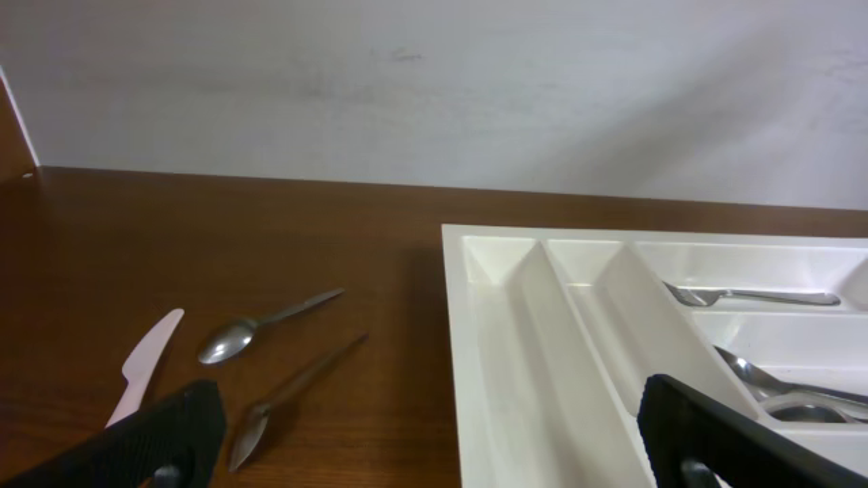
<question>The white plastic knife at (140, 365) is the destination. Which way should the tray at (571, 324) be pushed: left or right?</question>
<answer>left</answer>
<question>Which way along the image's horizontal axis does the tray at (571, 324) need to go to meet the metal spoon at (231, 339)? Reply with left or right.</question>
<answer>left</answer>
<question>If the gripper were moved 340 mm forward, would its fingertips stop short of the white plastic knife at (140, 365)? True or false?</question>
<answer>false</answer>
